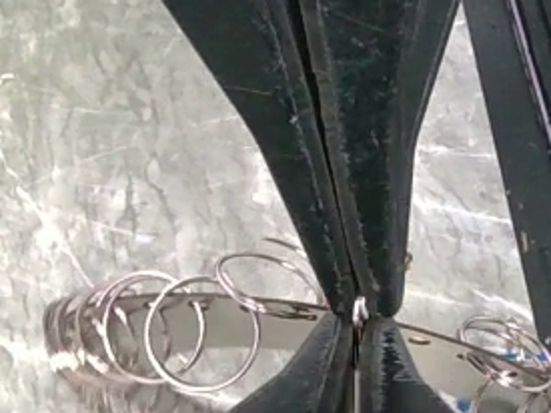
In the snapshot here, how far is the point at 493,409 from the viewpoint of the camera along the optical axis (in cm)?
33.6

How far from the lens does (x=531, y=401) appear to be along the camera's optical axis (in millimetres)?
333

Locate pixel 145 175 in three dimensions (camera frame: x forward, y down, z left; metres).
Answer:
(0.450, -0.017, 0.070)

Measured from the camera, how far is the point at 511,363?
337mm

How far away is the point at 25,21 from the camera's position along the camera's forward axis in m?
0.525

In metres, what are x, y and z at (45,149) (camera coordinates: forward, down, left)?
(0.471, -0.032, 0.128)

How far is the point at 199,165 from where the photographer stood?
448 millimetres

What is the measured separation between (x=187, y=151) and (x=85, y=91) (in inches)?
3.17

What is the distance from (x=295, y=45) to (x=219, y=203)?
1.093 ft

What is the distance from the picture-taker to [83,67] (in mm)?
498

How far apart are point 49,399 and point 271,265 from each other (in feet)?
0.408

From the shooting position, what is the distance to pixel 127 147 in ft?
1.514

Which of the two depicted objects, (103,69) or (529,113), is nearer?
(529,113)

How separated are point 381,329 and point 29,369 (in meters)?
0.311

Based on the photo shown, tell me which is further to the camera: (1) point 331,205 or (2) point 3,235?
(2) point 3,235

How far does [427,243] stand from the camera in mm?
398

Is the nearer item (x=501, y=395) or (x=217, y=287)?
(x=501, y=395)
